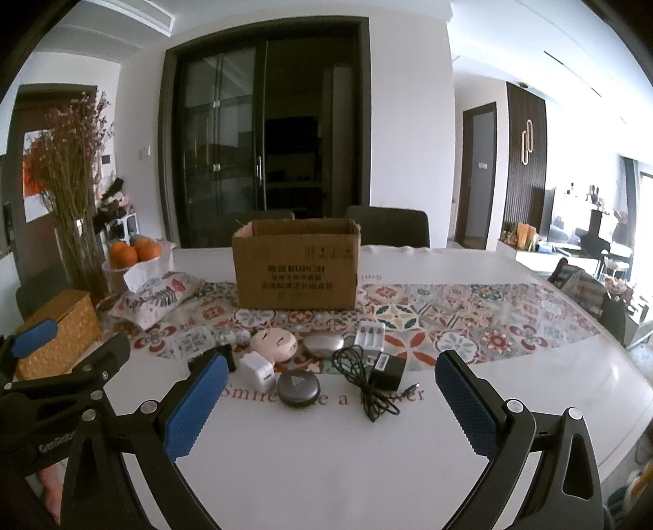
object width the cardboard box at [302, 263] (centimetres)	22.1
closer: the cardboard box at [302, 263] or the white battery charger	white battery charger
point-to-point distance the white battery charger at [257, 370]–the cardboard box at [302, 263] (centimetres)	20.9
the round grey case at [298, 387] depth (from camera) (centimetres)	28.2
